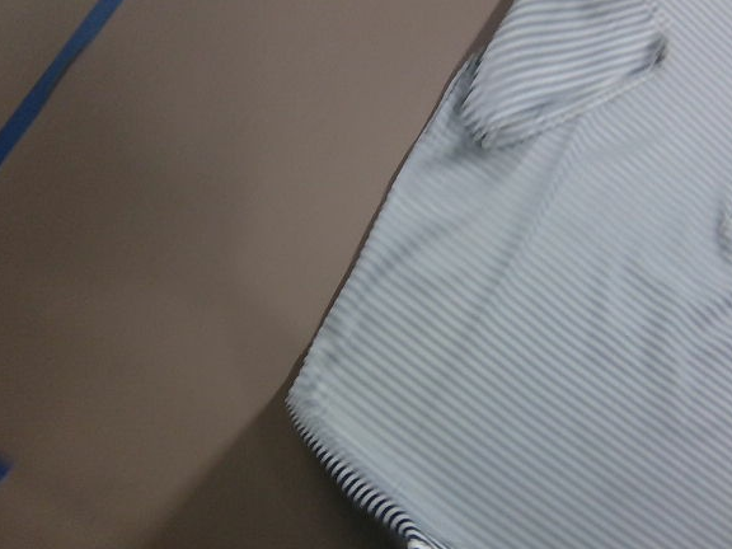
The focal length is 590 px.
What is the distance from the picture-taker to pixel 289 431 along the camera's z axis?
1.058ft

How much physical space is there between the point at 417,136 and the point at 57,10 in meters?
0.201

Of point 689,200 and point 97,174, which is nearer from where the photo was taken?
point 97,174

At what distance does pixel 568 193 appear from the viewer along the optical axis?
36.0 cm

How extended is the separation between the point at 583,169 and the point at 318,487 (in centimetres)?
24.6

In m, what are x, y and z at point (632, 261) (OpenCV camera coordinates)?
(0.166, -0.008, 0.366)

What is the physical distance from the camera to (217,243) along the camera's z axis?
1.075 ft

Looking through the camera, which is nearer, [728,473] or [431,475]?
[431,475]

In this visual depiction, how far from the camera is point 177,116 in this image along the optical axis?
32.5 centimetres

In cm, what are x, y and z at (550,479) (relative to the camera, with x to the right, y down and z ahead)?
(11.0, 12.2, 34.5)

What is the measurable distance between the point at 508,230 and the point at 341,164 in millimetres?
106

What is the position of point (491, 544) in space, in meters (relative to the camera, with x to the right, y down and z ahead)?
(0.072, 0.155, 0.334)

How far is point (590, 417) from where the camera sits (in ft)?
1.160

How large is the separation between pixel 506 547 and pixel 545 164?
22.7 centimetres

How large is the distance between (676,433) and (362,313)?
213mm

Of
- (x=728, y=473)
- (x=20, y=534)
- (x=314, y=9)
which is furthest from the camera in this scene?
(x=728, y=473)

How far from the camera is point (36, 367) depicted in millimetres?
302

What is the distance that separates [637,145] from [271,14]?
9.36 inches

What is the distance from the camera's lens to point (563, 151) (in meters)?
0.360

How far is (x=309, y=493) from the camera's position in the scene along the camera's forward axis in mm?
321

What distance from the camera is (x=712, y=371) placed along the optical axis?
1.215ft

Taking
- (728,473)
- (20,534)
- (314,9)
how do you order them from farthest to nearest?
(728,473) > (314,9) > (20,534)
